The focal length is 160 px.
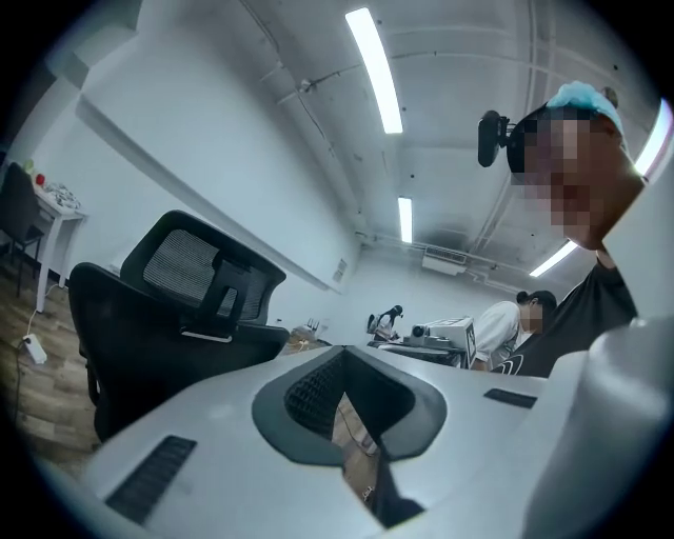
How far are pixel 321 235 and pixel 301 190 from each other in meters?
0.927

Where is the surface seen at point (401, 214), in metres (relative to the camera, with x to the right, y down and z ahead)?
(0.968, -0.843, 2.296)

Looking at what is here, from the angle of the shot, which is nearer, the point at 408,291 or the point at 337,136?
the point at 337,136

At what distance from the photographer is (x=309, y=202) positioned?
2487 mm

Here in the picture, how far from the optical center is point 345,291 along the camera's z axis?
4.286m

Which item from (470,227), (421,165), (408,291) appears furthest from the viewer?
(408,291)

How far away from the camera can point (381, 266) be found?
4.159m

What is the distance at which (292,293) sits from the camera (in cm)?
284.4

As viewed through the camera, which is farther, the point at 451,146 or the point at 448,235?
the point at 448,235

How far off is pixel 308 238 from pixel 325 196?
0.858 metres

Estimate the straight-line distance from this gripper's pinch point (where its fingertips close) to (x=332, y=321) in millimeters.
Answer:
4192

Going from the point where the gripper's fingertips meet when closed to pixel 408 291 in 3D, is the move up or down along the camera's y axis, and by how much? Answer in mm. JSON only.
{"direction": "down", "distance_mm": 490}

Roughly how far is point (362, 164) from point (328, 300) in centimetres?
300.8

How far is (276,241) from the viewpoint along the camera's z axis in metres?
2.192

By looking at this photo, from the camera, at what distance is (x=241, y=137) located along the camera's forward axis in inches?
52.07

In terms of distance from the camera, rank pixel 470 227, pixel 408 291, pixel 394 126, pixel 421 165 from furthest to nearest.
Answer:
1. pixel 408 291
2. pixel 470 227
3. pixel 421 165
4. pixel 394 126

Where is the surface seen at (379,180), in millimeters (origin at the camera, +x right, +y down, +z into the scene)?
(690, -1505, 2466)

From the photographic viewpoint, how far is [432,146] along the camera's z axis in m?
1.615

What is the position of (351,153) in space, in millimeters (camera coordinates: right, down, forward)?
(189, -1812, 2167)

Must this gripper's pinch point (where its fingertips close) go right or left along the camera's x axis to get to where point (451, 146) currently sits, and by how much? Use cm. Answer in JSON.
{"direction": "right", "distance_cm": 143.2}

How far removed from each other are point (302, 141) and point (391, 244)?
2919 mm

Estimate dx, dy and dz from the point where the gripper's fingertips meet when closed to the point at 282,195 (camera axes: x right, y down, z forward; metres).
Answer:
(-0.800, -1.088, 1.943)

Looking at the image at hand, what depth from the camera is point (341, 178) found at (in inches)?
99.66

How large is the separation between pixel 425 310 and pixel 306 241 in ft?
9.715

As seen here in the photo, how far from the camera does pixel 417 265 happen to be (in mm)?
3779

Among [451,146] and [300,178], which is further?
[300,178]

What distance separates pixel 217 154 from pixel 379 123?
1947 mm
